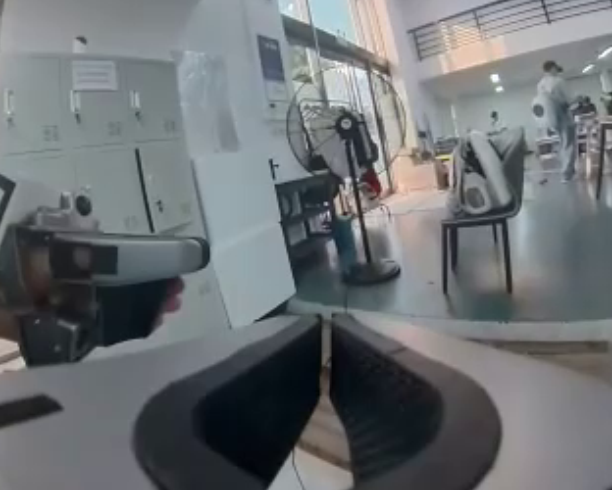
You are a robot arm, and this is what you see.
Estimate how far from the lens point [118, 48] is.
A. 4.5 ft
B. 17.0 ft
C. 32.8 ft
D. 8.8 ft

A

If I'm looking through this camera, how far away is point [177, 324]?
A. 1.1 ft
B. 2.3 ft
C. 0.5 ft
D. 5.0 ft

D

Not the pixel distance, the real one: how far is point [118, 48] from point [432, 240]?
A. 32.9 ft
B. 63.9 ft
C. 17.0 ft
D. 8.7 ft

D

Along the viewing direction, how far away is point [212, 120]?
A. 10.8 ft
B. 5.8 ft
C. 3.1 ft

B

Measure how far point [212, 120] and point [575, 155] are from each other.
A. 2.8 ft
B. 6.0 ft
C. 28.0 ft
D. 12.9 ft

D

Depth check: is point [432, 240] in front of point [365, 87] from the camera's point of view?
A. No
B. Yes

B

